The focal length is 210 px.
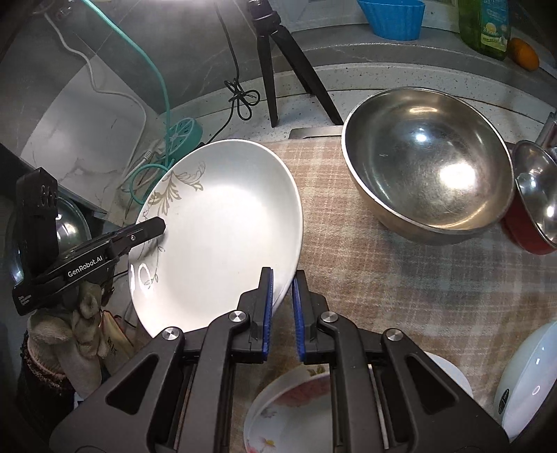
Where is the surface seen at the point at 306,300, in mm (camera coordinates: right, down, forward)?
(11, 33, 86)

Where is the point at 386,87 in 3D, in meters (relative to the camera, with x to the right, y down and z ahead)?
(0.178, -0.223, 0.275)

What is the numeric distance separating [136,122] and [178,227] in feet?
1.425

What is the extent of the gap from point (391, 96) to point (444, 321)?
0.659ft

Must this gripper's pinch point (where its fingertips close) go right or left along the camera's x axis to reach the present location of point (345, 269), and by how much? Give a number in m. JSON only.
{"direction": "right", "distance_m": 0.057}

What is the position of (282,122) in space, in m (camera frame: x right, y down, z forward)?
(0.006, -0.163, 0.329)

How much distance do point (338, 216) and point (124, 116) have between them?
543 millimetres

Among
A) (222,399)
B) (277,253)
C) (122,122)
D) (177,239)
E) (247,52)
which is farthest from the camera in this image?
(122,122)

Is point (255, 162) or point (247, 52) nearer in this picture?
point (255, 162)

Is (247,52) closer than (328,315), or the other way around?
(328,315)

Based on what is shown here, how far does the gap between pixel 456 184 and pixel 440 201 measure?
0.026 m

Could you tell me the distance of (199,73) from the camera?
0.340 meters

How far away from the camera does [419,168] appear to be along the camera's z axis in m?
0.159

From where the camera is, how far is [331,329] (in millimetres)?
69

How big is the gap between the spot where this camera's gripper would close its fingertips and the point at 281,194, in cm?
5.9

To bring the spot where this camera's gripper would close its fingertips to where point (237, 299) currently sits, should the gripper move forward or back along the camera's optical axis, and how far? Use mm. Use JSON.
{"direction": "forward", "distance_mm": 20}

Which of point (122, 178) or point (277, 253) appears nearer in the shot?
point (277, 253)

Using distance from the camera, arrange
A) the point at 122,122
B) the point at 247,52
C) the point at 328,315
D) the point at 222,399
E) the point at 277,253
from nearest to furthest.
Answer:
the point at 222,399 → the point at 328,315 → the point at 277,253 → the point at 247,52 → the point at 122,122

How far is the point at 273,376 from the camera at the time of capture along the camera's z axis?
0.162 metres

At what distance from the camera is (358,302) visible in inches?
6.41

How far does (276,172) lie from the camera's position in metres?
0.150

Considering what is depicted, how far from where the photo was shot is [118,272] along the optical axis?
361 millimetres

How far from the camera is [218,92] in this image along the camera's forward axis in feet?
1.237

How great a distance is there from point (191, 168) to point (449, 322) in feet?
0.908

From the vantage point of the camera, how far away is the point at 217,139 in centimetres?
37.9

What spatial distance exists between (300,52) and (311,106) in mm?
127

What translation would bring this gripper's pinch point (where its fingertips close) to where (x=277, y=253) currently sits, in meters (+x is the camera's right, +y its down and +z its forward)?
(-0.002, -0.015, 0.016)
